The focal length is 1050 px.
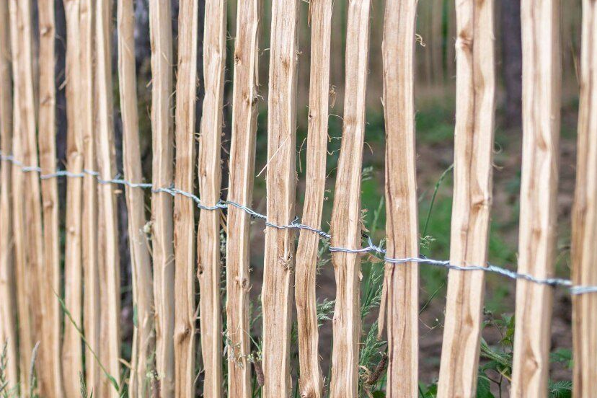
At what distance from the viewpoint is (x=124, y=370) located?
9.19ft

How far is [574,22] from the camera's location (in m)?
13.3

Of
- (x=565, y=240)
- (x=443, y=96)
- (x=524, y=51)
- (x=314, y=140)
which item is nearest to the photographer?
(x=524, y=51)

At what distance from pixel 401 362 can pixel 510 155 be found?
6781mm

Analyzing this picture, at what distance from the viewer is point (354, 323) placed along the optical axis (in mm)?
2033

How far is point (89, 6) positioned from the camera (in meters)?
2.67

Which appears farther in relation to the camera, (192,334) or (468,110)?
(192,334)

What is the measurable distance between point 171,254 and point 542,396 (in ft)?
3.73

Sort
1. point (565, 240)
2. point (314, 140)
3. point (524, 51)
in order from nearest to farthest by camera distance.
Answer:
point (524, 51) < point (314, 140) < point (565, 240)

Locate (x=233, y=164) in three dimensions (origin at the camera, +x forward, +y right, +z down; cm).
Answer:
(222, -14, -7)

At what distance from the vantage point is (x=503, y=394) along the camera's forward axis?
136 inches

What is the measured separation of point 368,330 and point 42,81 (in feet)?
3.85

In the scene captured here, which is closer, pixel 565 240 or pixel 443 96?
pixel 565 240

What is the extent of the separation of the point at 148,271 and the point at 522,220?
1.23 m

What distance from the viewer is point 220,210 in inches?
92.1

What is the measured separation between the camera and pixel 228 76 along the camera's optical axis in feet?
13.7

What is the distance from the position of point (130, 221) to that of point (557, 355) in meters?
1.06

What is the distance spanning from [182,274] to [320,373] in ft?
1.63

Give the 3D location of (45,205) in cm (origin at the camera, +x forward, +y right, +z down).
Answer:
(303, -74, 2)

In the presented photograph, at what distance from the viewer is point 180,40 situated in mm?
2403

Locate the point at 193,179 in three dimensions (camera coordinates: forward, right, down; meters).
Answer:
(2.50, -0.25, -0.05)

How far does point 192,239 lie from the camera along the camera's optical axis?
246 centimetres

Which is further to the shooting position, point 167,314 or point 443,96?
point 443,96
